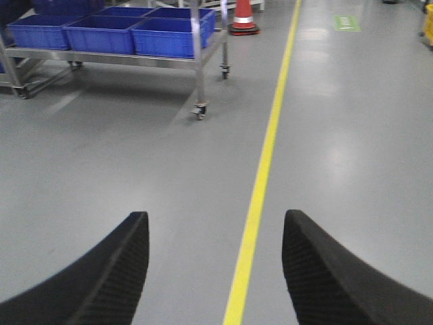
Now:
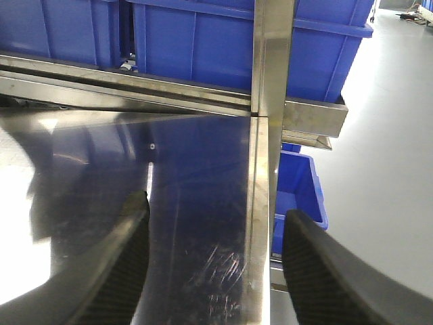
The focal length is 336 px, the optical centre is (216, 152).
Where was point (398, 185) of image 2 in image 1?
[295, 149]
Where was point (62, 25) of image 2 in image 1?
out of view
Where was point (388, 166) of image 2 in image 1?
[285, 135]
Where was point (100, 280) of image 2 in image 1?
on the gripper
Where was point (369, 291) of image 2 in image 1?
on the gripper
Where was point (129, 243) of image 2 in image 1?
on the gripper
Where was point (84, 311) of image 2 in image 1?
on the gripper
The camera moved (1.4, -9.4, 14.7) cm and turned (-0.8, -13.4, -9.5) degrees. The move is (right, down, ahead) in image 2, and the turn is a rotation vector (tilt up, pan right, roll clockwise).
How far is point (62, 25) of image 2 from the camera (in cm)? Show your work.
In image 1: out of view, so can't triangulate
Depth by eye ≈ 68.6 cm
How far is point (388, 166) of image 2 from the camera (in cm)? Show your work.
In image 1: (285, 135)
Lens distortion: small
Corrected for the turn = (285, 135) rotated by (0.8, 13.4, 9.5) degrees = (375, 148)
Disparity in y = 148 - 166 = -18 px
Pixels from centre = 148 - 152 = -4 px
Depth = (focal length · move down - pixels from centre · move ahead) / disparity = (336 · (-9.4) - (-4) · 14.7) / (-18) = (-3158.4 - (-58.8)) / (-18) = -3099.6 / (-18) = 172.2 cm
